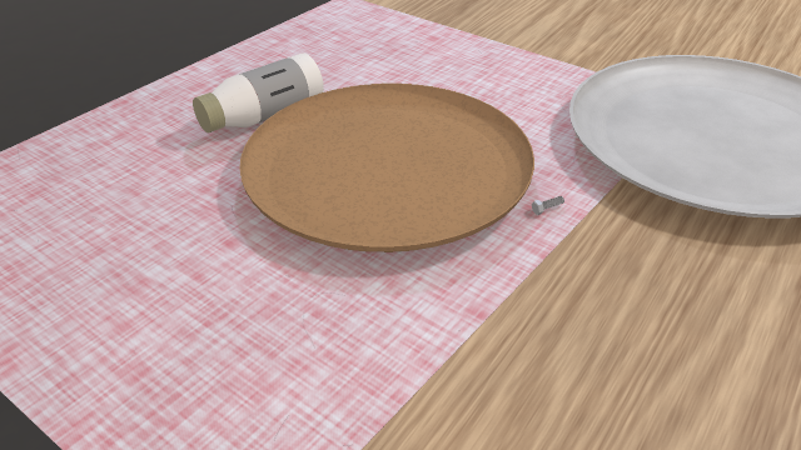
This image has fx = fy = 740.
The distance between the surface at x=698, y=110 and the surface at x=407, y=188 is 27.0 cm.
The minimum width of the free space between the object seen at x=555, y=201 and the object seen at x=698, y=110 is 4.3 cm.
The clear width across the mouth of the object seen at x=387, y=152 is 21.7 cm.
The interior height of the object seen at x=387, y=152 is 1.4 cm.
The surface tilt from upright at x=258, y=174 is 67 deg.
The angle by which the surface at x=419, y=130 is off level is 0 deg.
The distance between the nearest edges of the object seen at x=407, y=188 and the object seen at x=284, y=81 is 0.4 cm.
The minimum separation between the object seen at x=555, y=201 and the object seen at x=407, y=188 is 0.9 cm.
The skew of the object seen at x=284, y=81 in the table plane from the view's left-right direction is 39 deg.
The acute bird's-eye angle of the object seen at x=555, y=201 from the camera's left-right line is 26 deg.
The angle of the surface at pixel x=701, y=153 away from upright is 90 deg.
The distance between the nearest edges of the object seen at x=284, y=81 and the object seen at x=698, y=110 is 20.7 cm.
